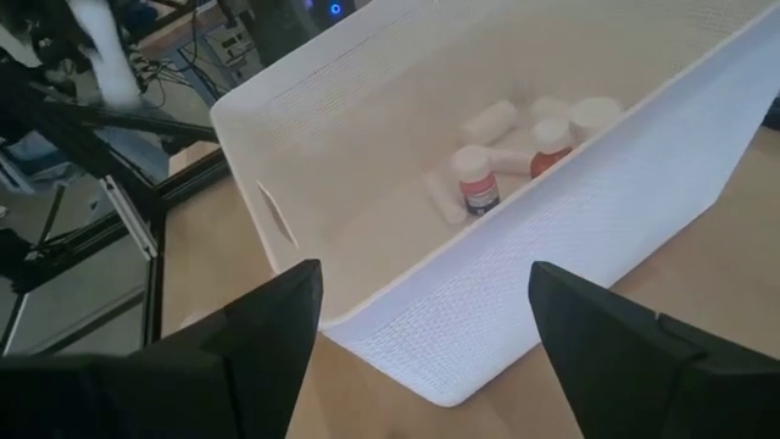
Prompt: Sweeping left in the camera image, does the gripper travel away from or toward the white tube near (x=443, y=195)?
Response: away from

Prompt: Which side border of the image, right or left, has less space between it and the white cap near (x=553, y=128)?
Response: right

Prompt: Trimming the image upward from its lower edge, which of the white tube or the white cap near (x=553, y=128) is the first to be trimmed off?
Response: the white tube

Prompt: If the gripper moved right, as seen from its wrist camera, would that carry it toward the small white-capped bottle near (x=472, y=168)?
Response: yes

